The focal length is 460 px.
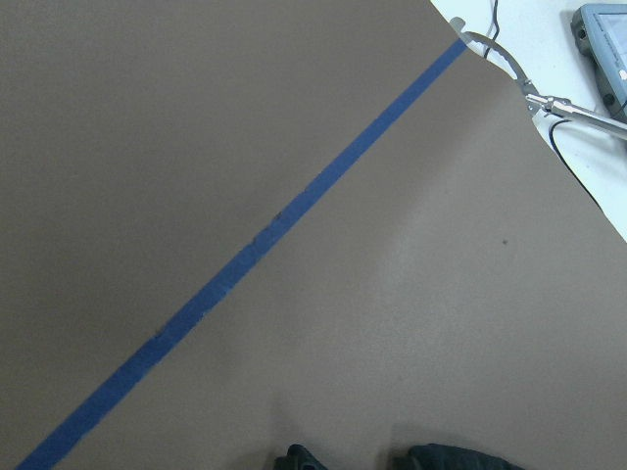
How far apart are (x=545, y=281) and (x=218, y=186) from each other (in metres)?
0.243

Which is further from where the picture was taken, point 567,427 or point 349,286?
point 567,427

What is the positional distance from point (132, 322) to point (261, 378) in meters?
0.064

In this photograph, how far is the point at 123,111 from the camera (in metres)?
0.220

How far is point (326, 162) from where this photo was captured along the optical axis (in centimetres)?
26.8

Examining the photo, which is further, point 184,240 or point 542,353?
point 542,353

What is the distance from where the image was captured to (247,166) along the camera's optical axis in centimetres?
24.2

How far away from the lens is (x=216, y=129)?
24.0 cm

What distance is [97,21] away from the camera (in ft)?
0.741

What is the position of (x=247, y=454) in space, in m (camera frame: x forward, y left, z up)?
(0.202, 0.030, -0.097)

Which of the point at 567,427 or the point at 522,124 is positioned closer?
the point at 567,427

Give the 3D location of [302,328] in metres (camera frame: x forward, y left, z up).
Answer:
(0.231, 0.006, -0.046)

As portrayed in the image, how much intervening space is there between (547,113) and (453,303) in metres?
0.384

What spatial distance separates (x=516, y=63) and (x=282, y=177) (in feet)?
1.438

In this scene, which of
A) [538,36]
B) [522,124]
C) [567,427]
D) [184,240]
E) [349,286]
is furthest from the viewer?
[538,36]

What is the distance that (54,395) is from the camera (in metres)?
0.176

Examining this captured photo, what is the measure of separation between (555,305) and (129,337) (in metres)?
0.286

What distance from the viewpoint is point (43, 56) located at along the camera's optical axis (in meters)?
0.209

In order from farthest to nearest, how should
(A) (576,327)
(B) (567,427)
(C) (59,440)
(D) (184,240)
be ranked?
(A) (576,327) → (B) (567,427) → (D) (184,240) → (C) (59,440)

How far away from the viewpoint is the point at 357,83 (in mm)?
296

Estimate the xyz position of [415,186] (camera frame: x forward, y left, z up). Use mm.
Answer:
(295, -66, 33)

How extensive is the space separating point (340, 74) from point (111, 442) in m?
0.237

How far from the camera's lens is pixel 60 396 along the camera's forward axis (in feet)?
0.579
